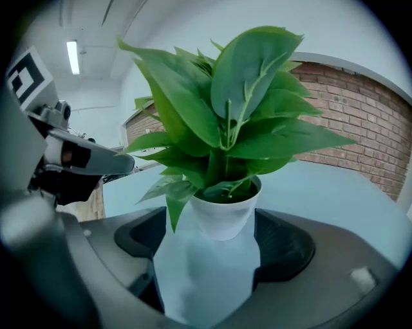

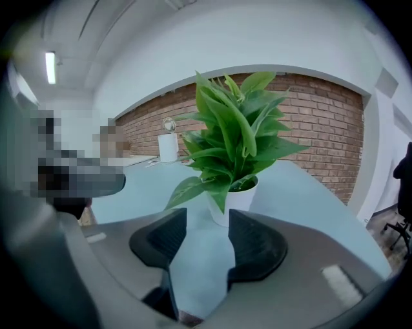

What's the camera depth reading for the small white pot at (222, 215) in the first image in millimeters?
98
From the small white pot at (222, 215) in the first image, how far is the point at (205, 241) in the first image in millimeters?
74
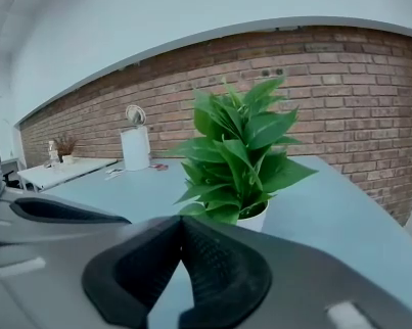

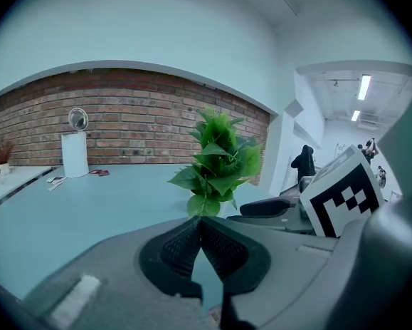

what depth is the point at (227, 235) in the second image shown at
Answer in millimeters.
147
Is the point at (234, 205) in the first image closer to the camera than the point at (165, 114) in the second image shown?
yes
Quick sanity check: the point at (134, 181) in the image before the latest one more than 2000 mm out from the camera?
no
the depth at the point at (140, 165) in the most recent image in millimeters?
640
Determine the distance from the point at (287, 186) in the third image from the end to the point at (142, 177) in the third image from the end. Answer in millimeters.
615
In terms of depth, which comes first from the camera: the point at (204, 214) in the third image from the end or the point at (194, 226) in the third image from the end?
point at (194, 226) in the third image from the end
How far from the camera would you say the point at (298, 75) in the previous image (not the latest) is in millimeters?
646
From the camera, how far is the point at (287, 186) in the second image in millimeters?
272
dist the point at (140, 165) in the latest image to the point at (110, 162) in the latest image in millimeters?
216
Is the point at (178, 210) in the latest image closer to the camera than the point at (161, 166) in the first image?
yes
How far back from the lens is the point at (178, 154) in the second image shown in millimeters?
955
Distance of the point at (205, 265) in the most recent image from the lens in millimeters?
149
